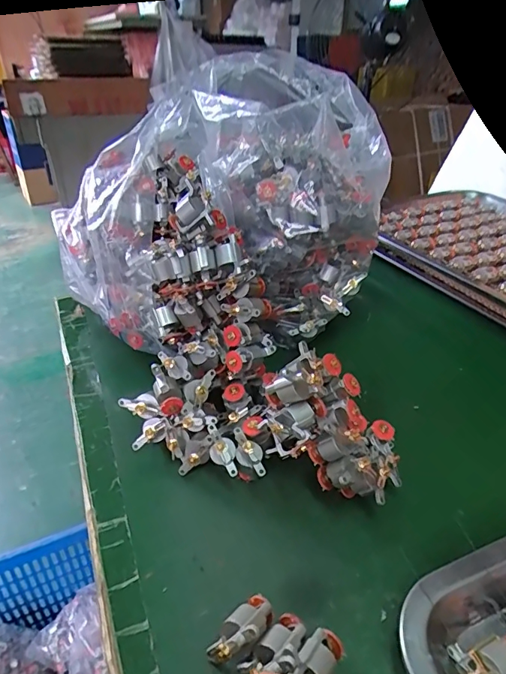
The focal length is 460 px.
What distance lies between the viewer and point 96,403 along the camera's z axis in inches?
13.97

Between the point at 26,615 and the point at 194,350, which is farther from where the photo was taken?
the point at 26,615

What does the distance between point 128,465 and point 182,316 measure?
105 mm

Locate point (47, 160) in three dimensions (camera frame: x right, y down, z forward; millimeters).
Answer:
(-1149, -990, 2569)

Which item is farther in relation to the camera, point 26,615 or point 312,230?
point 26,615

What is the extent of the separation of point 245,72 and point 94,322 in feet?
0.888

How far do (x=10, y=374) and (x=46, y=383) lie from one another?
135 millimetres

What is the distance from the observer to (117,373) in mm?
391

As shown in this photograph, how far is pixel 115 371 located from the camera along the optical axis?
39.5 cm

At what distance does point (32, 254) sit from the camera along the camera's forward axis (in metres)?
2.611

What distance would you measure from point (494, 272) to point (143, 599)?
43.1cm

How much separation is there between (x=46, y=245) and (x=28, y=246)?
98 mm

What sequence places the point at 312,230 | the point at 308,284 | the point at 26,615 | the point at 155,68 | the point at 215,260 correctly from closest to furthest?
the point at 215,260
the point at 312,230
the point at 308,284
the point at 26,615
the point at 155,68

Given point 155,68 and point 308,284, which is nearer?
point 308,284

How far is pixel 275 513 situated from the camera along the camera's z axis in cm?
27.7

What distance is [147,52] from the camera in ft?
7.390

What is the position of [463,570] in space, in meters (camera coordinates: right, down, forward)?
(0.106, 0.118, 0.231)

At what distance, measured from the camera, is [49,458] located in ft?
4.409

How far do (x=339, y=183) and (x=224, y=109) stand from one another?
102 millimetres

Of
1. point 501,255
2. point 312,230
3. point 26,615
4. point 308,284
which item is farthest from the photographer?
point 26,615

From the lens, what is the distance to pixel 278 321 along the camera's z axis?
1.299 feet

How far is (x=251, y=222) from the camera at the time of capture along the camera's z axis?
15.29 inches

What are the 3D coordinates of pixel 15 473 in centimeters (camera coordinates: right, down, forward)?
(-66.8, 38.5, 129.1)
